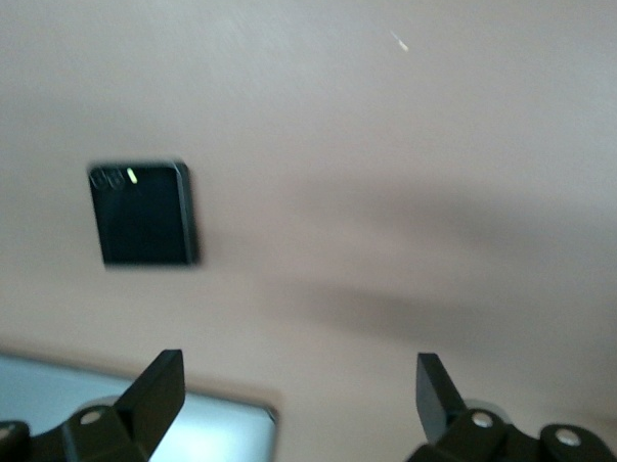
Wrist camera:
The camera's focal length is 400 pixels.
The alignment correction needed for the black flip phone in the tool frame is 13.0 centimeters to the left and 5.9 centimeters up.
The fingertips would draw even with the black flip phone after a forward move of 14.3 centimeters.
